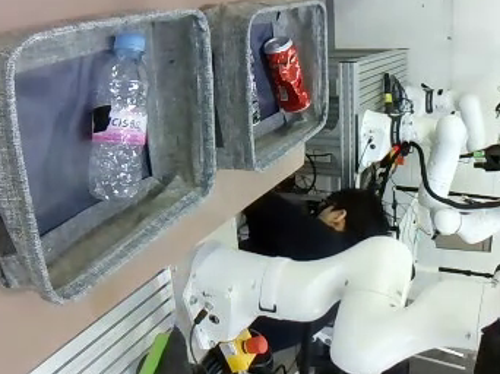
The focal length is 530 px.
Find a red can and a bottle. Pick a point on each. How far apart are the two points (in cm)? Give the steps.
Red can: pixel (279, 51), depth ≈ 82.9 cm
Bottle: pixel (117, 146), depth ≈ 50.2 cm
Offset in the image plane ≈ 23.7 cm
Depth offset = 82.9 - 50.2 = 32.7 cm
Straight-line distance = √(offset in the image plane² + depth offset²) = √(23.7² + 32.7²) = 40.4 cm
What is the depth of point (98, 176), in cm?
50.8
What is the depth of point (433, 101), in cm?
261.3
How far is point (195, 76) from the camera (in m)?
0.582
